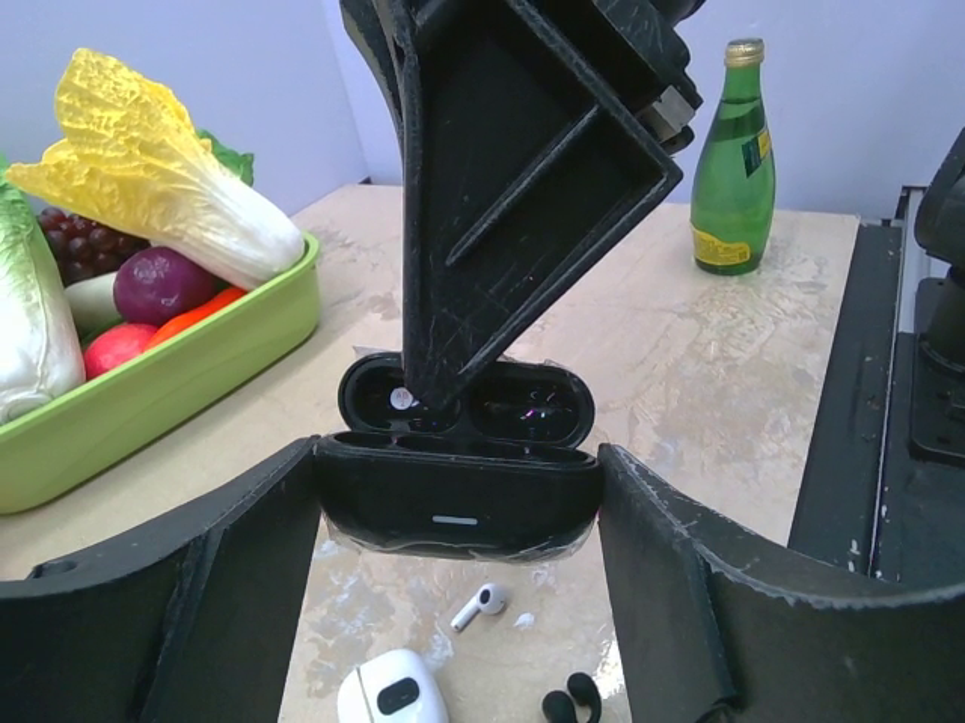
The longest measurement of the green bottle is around 0.19 metres.
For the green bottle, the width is 0.06 metres.
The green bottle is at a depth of 0.49 metres.
